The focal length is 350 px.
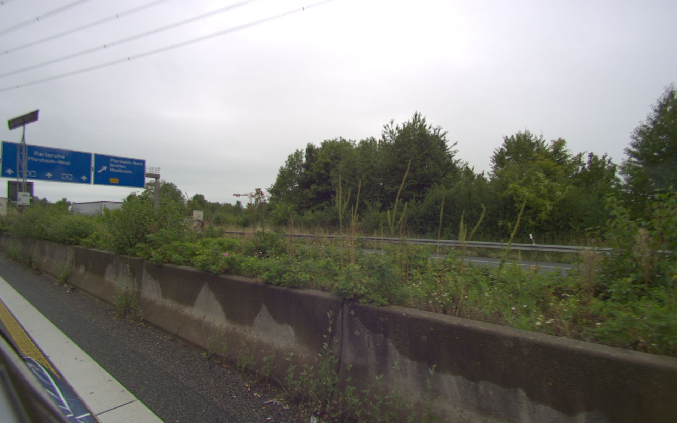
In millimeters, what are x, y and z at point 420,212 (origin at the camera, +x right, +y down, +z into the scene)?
(6174, 147, 25051)

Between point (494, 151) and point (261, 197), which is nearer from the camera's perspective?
point (261, 197)

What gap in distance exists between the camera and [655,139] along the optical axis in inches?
691

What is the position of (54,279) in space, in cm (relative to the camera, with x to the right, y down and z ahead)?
(-667, 160, 840)

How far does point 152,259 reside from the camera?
5468mm

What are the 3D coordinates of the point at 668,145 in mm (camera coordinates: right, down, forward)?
(16479, -3091, 17295)

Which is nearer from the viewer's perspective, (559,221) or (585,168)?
(559,221)

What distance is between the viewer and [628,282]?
10194 mm

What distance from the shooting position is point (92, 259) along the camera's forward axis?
706 cm

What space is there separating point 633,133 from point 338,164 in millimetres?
29205

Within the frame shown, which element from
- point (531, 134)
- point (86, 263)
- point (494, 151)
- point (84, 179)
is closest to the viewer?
point (86, 263)

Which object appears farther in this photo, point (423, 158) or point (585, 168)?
point (423, 158)

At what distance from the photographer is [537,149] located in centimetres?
2771

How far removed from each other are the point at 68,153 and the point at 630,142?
58.1 m

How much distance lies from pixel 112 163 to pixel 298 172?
26.9 m

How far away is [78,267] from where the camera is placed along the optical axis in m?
7.57

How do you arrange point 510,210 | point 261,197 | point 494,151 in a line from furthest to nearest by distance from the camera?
point 494,151
point 510,210
point 261,197

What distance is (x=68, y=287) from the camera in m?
7.40

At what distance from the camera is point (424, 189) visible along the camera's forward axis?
107 ft

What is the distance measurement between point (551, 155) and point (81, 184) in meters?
54.7

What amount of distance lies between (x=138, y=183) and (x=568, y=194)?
177ft

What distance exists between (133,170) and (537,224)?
2085 inches

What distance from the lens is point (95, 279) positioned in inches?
267
